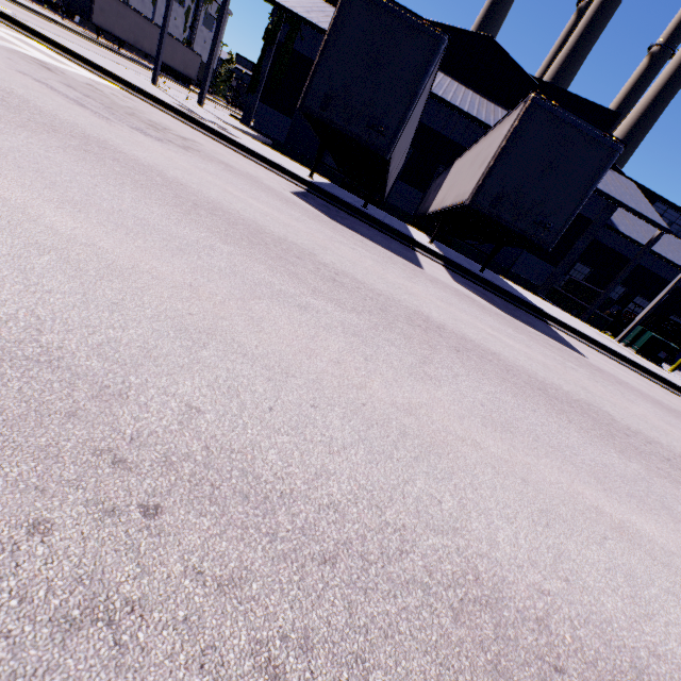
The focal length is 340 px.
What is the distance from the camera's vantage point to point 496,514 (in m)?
1.96

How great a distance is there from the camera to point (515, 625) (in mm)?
1421

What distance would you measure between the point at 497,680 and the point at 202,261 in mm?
3106

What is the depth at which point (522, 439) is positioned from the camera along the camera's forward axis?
2.95m

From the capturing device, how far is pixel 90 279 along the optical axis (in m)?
2.02

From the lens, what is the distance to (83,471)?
114cm

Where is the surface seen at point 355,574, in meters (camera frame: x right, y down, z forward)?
(0.06, 0.88, 1.29)

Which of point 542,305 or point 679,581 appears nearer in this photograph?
point 679,581

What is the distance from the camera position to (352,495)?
1.59m

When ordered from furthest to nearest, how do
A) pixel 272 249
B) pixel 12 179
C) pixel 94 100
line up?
pixel 94 100 > pixel 272 249 > pixel 12 179

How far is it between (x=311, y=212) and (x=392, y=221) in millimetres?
6177

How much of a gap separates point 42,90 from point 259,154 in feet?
20.5

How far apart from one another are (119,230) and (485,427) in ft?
11.0

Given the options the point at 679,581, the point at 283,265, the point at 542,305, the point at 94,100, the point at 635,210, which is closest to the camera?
the point at 679,581

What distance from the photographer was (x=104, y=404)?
1.38 meters

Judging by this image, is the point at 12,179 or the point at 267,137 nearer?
the point at 12,179

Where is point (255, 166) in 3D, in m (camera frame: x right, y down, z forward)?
(-2.49, -5.13, 10.04)

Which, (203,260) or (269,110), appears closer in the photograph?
(203,260)

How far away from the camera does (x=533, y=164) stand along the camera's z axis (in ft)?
28.1

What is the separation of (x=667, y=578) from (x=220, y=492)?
2.92 meters

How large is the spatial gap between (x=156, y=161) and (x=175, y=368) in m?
4.79

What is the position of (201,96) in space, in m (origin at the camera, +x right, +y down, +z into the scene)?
(-7.16, -12.58, 17.55)

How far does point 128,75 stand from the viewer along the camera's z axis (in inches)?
504
